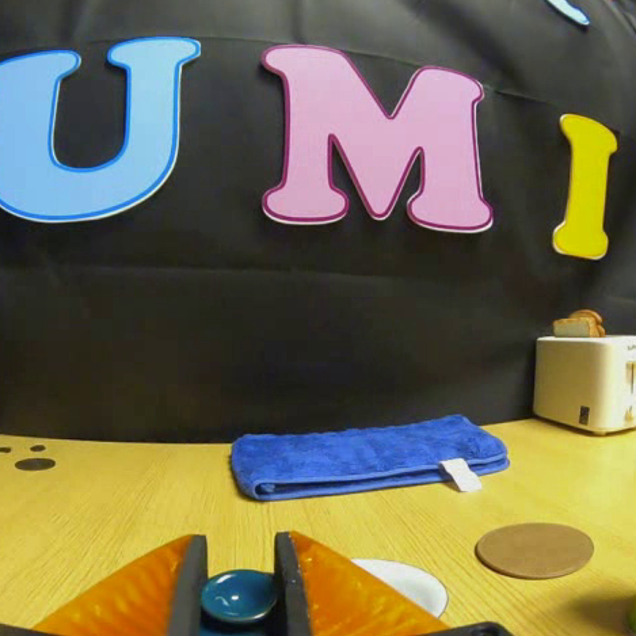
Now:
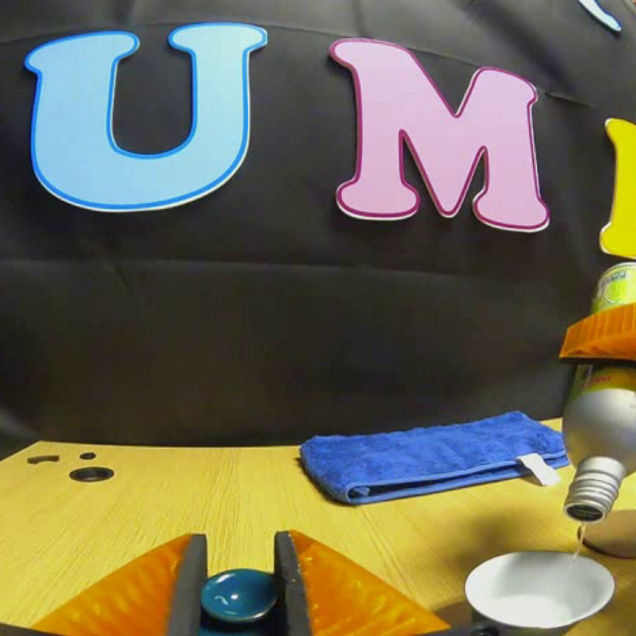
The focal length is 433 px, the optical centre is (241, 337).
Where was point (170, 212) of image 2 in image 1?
[104, 221]
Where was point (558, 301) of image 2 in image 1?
[504, 303]
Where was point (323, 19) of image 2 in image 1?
[260, 27]
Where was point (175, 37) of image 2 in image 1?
[114, 53]
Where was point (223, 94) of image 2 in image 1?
[154, 107]
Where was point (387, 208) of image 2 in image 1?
[314, 212]
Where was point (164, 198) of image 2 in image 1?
[99, 209]
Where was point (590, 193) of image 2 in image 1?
[542, 192]
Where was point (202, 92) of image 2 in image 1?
[135, 107]
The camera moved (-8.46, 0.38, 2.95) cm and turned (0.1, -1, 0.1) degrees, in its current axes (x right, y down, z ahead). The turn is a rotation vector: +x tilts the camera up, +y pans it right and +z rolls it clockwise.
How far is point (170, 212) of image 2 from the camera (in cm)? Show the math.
Same point in image 1: (104, 221)
Lens distortion: too large to triangulate
Depth by eye ≈ 52.6 cm
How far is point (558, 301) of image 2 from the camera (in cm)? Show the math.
Same point in image 1: (504, 303)
Lens distortion: too large to triangulate
Depth by eye ≈ 60.1 cm
